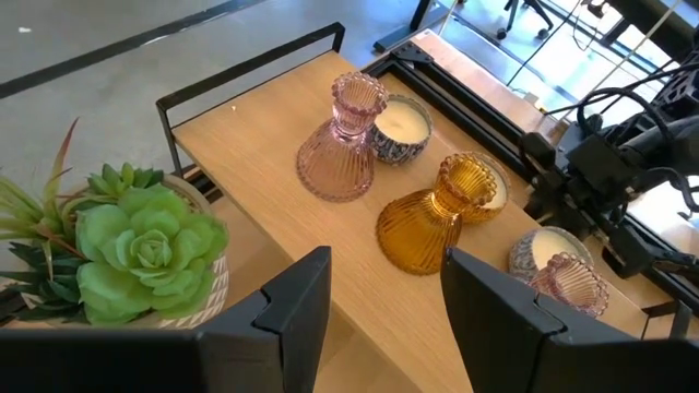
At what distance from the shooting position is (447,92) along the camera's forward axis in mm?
633

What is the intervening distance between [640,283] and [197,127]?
0.649 m

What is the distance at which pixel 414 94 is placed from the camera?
2.038 feet

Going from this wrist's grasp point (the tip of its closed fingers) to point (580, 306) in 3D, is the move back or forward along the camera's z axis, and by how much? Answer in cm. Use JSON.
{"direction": "forward", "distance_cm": 9.4}

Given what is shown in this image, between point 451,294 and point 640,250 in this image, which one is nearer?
point 451,294

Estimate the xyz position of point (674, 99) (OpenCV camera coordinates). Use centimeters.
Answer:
(35.6, -11.1, 38.7)

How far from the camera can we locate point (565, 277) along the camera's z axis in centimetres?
21.0

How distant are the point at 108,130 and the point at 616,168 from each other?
5.458 ft

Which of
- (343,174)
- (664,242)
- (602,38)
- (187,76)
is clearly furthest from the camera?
(602,38)

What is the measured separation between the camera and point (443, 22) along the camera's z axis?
2290mm

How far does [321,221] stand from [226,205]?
0.197 meters

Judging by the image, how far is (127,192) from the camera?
24.7 centimetres

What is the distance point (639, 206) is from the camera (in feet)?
1.962

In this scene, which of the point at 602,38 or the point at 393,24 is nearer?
the point at 393,24

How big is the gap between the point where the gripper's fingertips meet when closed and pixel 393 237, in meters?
0.173

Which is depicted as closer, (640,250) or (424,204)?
(424,204)

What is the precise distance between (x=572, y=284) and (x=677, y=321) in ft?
0.515

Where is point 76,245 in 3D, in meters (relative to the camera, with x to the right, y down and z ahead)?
(-0.177, 0.029, 0.224)

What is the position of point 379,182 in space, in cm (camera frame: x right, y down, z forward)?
(2.4, -1.5, 32.0)

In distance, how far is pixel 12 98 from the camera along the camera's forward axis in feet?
4.546

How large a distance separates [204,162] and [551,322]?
27.7cm

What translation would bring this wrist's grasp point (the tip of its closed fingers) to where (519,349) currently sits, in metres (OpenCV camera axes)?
(0.020, 0.008, -0.045)

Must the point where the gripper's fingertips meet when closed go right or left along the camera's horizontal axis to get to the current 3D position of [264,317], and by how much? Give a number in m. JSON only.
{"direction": "left", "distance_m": 0.026}

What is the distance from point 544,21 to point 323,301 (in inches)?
128.99

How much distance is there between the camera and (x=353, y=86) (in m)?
0.241

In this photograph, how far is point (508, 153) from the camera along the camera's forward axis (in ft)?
1.918

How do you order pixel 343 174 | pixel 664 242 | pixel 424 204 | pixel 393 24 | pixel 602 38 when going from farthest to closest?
pixel 602 38, pixel 393 24, pixel 664 242, pixel 343 174, pixel 424 204
